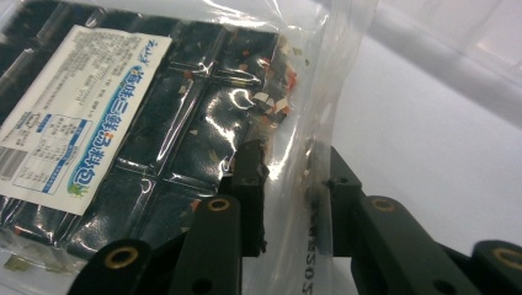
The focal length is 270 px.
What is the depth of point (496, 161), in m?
0.115
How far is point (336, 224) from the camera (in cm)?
7.5
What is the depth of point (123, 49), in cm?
13.8
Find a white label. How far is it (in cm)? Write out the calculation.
Location: (79, 111)
Opposite edges: (28, 200), (113, 30)
Apparent size = √((113 - 28)² + (200 - 30)²) = 190 px
Actual size ≈ 9.4 cm
Depth = focal length × actual size / apparent size = 270 × 9.4 / 190 = 13.4 cm
